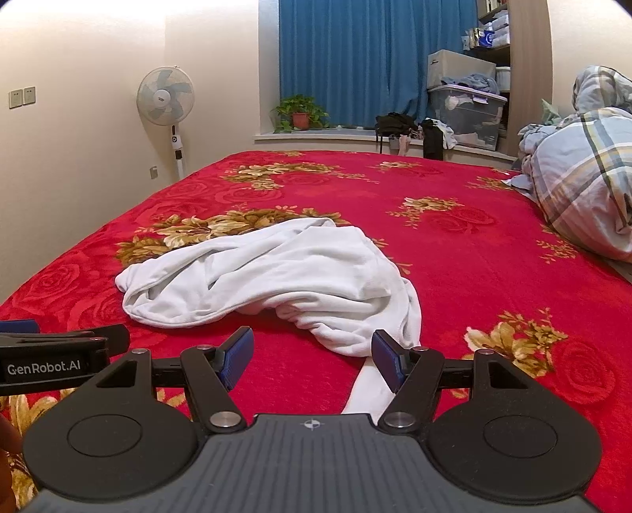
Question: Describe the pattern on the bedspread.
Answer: It has large roses and golden flowers with leaves on a red background.

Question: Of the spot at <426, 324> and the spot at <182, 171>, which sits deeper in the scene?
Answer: The spot at <182, 171>.

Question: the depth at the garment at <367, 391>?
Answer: About 0.28 metres.

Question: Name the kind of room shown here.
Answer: It looks like a bedroom, with a bed filling much of the view.

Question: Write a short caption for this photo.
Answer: A black gripper faces a crumpled white garment lying on a bed in a bedroom.

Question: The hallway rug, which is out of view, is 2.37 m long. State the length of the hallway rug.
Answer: 2.37 m

